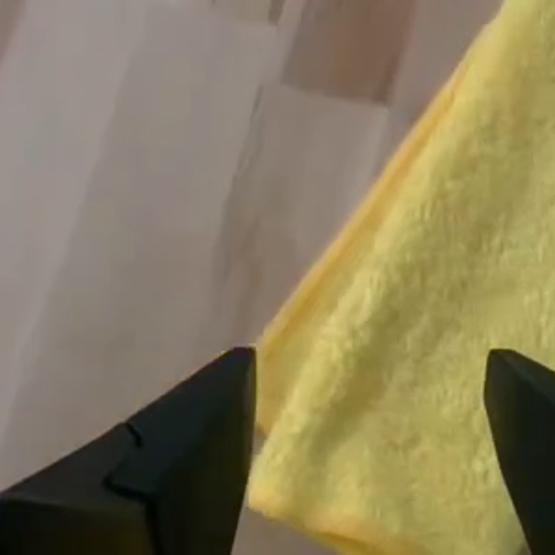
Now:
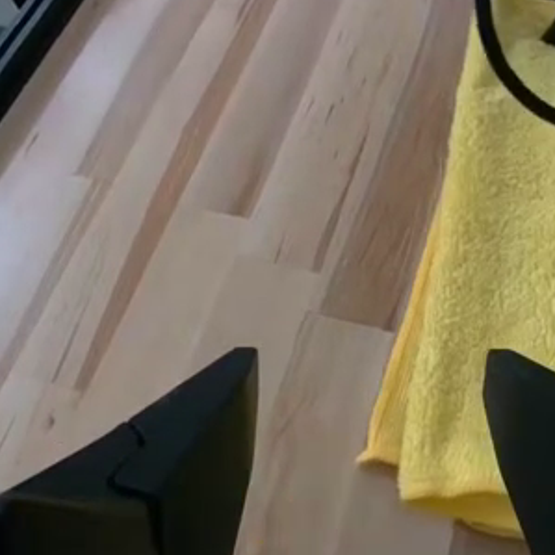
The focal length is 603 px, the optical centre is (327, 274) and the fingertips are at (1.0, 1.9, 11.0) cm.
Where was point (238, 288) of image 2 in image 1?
[159, 49]
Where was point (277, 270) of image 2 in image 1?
[215, 20]
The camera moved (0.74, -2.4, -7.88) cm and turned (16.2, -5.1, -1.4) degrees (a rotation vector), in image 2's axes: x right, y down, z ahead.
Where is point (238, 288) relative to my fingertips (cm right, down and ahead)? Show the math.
In image 1: (159, 49)
Lens distortion: small
With the camera's turn undone = (159, 49) rotated by (-16.2, 5.1, 1.4) degrees = (227, 229)
Parallax in y = 229 - 288 = -59 px
Pixels from centre = 229 - 274 = -45 px
Depth = (focal length * move down - pixels from centre * move ahead) / parallax = (603 * (-2.4) - (-45) * (-7.88)) / (-59) = (-1447.2 - 354.6) / (-59) = -1801.8 / (-59) = 30.5 cm
Right of the camera = (x - centre x) * depth / focal length = (238 - 327) * 30.5 / 603 = -4.5 cm
Down from the camera = (y - centre y) * depth / focal length = (288 - 274) * 30.5 / 603 = 0.7 cm
From the fingertips = (right, down, depth) - fingertips = (-4.5, 0.7, 30.5) - (1.0, 1.9, 11.0) = (-5.5, -1.2, 19.5) cm
Would the fingertips close on that exact spot? no
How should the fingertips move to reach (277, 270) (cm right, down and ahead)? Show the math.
In image 1: (215, 20)
Lens distortion: small
With the camera's turn undone = (215, 20) rotated by (-16.2, 5.1, 1.4) degrees = (280, 204)
Parallax in y = 204 - 270 = -66 px
Pixels from centre = 204 - 274 = -70 px
Depth = (focal length * move down - pixels from centre * move ahead) / parallax = (603 * (-2.4) - (-70) * (-7.88)) / (-66) = (-1447.2 - 551.6) / (-66) = -1998.8 / (-66) = 30.3 cm
Right of the camera = (x - centre x) * depth / focal length = (277 - 327) * 30.3 / 603 = -2.5 cm
Down from the camera = (y - centre y) * depth / focal length = (270 - 274) * 30.3 / 603 = -0.2 cm
From the fingertips = (right, down, depth) - fingertips = (-2.5, -0.2, 30.3) - (1.0, 1.9, 11.0) = (-3.5, -2.1, 19.3) cm
Would the fingertips close on that exact spot? no
